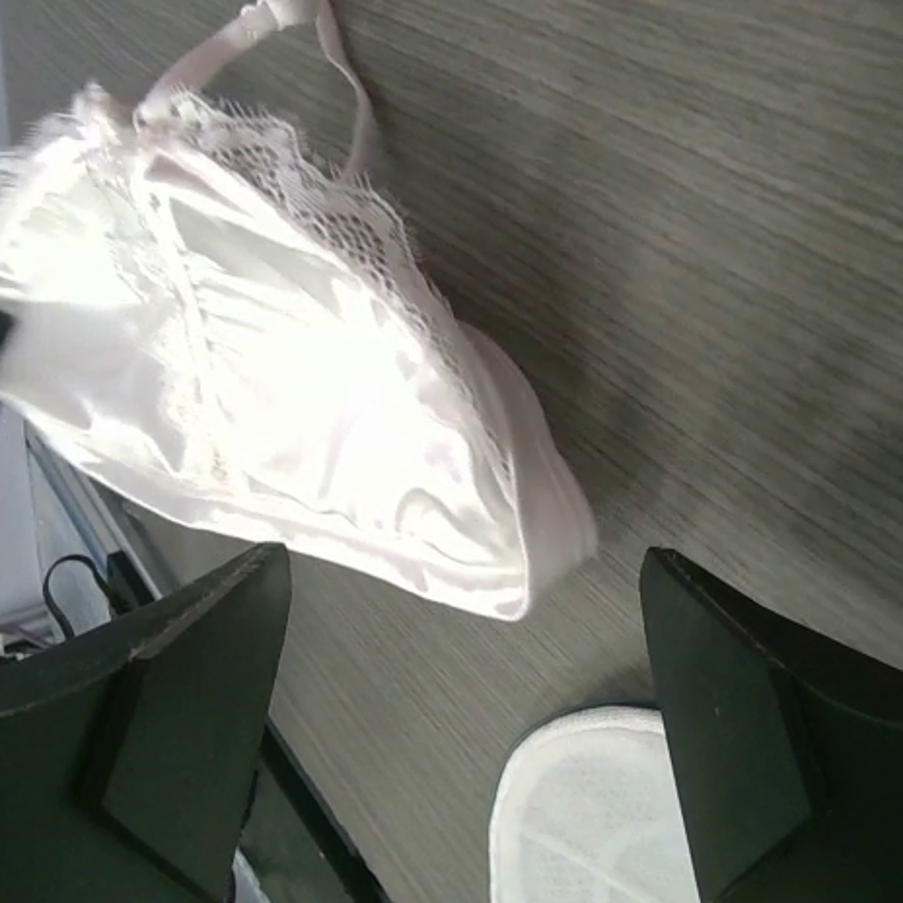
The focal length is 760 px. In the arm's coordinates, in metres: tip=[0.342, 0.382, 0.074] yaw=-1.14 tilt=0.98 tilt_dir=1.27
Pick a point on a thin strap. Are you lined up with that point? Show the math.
Thin strap: pixel (236, 39)
Where the gripper would land if it went straight down: (554, 525)
Offset right in the picture ≈ -0.121 m
Offset up in the picture ≈ 0.114 m
Picture right, in the arm's axes = (cos(yaw), sin(yaw)) = (cos(-1.14), sin(-1.14)) = (0.418, -0.909)
Picture up, in the arm's axes = (-sin(yaw), cos(yaw)) = (0.909, 0.418)
Move = offset right × picture right + offset up × picture up = -0.121 × (0.418, -0.909) + 0.114 × (0.909, 0.418) = (0.053, 0.158) m
New position = tip + move = (0.342, 0.382) + (0.053, 0.158) = (0.395, 0.540) m
Distance to move = √(0.053² + 0.158²) = 0.167 m
Lined up (within 0.02 m)? 0.167 ≥ 0.02, so no
